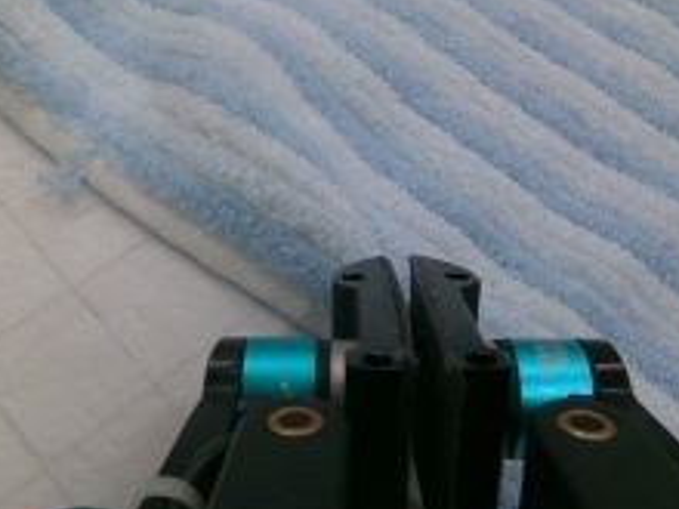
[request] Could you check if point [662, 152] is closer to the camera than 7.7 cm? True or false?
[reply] false
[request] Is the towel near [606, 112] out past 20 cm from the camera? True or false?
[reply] false
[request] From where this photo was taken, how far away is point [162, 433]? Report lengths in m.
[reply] roughly 0.103 m
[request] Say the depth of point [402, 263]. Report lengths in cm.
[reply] roughly 12.6 cm
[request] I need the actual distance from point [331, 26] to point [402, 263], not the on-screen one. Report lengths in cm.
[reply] roughly 6.7 cm
